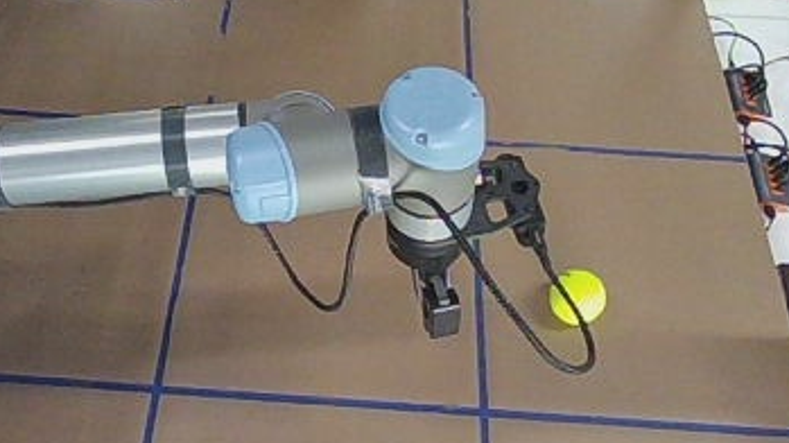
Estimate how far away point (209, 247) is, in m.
1.138
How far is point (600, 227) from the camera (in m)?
1.155
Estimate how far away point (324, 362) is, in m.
1.040
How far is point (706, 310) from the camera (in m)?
1.083
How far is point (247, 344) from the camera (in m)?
1.056
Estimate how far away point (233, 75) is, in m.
1.310
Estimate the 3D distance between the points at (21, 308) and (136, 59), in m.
0.436
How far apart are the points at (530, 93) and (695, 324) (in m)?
0.412
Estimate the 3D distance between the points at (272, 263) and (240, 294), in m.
0.064
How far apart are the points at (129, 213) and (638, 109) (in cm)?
77.2
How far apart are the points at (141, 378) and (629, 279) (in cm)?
64.7
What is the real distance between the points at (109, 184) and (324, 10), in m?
0.738
